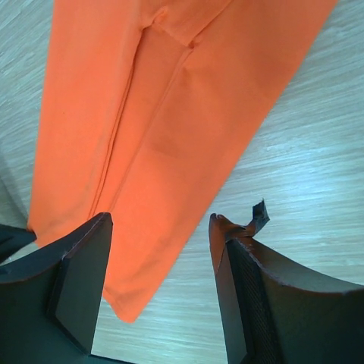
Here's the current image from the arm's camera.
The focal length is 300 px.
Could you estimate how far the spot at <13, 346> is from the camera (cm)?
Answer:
Approximately 5.8 cm
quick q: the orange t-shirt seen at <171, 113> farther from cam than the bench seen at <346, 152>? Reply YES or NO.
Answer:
YES
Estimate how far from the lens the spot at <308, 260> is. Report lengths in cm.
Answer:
Approximately 28.7 cm
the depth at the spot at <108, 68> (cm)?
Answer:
Approximately 29.5 cm
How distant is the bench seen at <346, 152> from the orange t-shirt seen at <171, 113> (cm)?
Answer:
Approximately 15.2 cm
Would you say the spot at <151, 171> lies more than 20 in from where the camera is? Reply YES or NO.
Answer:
NO
